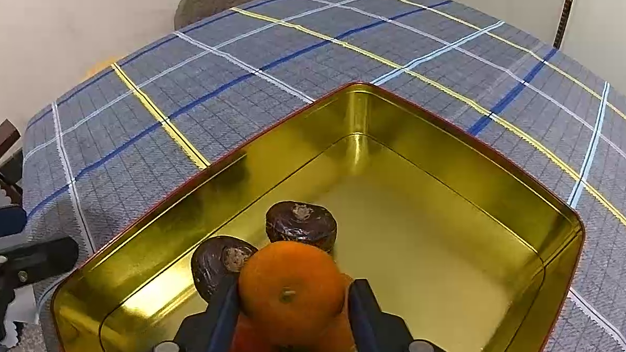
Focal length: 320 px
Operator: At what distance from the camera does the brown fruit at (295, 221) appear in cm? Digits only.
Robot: 16.7
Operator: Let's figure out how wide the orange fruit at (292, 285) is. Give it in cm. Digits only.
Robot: 3.5
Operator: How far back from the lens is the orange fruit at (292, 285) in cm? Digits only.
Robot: 10.4
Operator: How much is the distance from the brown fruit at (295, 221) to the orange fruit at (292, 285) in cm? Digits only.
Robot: 6.6
